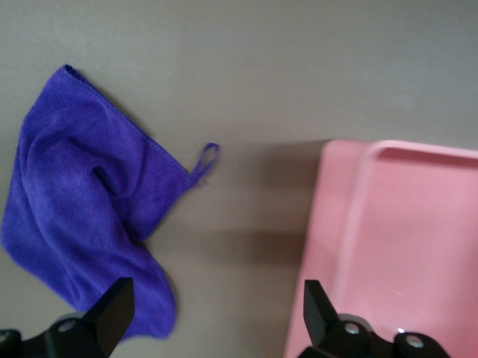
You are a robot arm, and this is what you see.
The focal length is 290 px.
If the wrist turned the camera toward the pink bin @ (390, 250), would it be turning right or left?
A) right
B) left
A
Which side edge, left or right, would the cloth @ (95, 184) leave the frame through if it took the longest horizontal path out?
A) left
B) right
B
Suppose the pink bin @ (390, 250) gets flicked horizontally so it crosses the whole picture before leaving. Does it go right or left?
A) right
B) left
B
